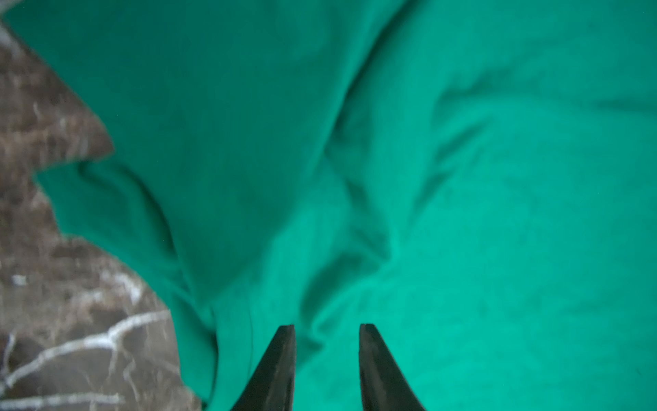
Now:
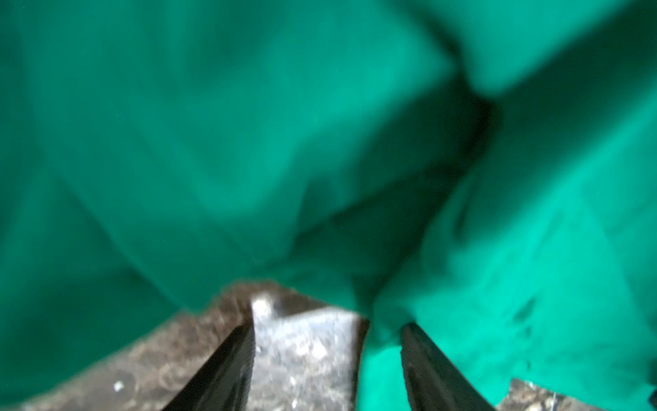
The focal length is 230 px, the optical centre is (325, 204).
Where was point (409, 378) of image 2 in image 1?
on the gripper
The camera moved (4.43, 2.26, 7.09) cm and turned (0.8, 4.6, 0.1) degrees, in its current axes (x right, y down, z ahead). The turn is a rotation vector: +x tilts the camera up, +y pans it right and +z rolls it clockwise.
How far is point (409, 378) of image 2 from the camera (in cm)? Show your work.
Match in image 1: it moves with the camera, so can't triangulate
Estimated depth ≈ 8.7 cm
